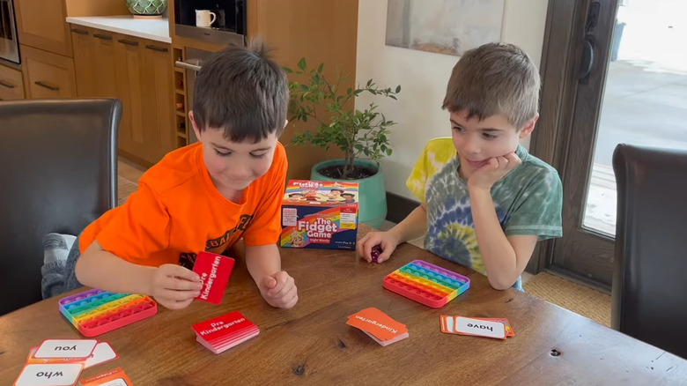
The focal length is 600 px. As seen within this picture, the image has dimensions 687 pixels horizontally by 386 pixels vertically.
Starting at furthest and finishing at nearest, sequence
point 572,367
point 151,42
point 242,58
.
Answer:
point 151,42 → point 242,58 → point 572,367

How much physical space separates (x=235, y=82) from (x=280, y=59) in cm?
211

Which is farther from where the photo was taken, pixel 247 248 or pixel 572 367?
pixel 247 248

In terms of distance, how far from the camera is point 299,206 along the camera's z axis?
129 centimetres

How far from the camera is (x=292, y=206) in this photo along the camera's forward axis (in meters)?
1.29

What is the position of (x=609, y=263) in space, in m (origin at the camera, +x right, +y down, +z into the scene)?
(1.17, 0.31, 2.64)

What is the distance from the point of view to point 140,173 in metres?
4.18

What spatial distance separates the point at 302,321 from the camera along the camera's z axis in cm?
100

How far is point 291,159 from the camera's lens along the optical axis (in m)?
3.31

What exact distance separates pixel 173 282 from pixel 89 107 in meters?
0.70

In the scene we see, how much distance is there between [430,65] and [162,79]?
5.71ft

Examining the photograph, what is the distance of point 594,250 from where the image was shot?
2.68 metres

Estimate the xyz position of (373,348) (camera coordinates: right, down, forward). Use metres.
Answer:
(0.05, 0.24, 0.94)

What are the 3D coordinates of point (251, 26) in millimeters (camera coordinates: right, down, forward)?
(-466, -841, 3039)

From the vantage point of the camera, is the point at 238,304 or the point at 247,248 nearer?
the point at 238,304

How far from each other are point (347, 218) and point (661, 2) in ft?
6.04

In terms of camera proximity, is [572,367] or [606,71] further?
[606,71]

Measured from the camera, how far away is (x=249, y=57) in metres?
1.09

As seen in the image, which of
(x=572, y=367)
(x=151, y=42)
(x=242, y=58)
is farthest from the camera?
(x=151, y=42)

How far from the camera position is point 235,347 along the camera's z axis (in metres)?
0.92

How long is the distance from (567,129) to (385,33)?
1089 mm

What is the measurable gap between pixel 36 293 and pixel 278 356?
2.53 ft

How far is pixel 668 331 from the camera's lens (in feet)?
3.76
